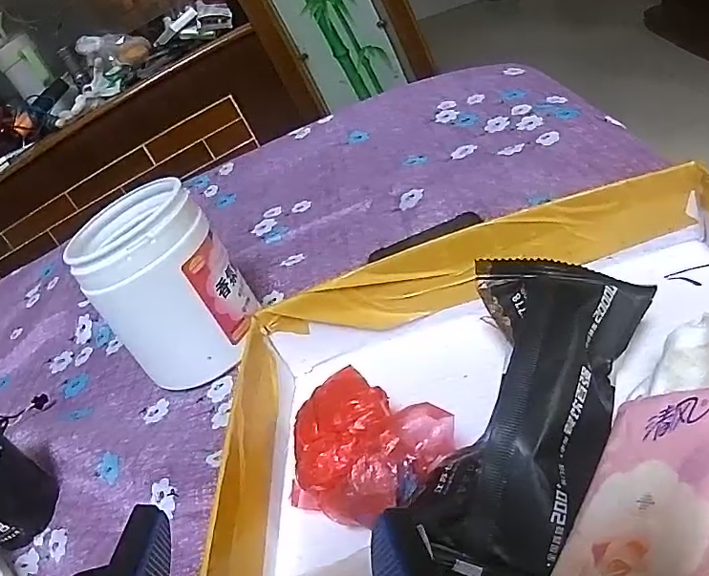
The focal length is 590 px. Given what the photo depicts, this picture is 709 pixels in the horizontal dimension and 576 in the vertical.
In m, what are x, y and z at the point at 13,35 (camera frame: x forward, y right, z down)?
(1.108, -0.749, -0.618)

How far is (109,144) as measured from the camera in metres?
1.09

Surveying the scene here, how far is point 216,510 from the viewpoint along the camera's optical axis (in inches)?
7.60

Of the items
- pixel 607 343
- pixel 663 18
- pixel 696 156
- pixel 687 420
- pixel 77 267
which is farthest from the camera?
pixel 663 18

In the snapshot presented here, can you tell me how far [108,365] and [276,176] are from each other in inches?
9.83

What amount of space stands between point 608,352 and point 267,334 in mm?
157

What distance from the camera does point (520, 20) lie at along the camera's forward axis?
3.30 m

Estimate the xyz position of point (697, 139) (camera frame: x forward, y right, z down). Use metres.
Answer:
(1.689, 1.154, -0.524)

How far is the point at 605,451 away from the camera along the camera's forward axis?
6.11 inches

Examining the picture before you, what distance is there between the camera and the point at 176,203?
307 mm

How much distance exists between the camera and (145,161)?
1.12 meters

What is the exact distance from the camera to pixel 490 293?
0.739ft

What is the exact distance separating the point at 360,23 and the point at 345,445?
118.8 cm

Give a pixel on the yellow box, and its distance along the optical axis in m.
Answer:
(239, 439), 0.224 m

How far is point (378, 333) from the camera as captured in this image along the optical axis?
0.28 m

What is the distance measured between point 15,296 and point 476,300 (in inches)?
21.77

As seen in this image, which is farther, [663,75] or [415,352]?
[663,75]

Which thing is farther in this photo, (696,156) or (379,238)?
(696,156)
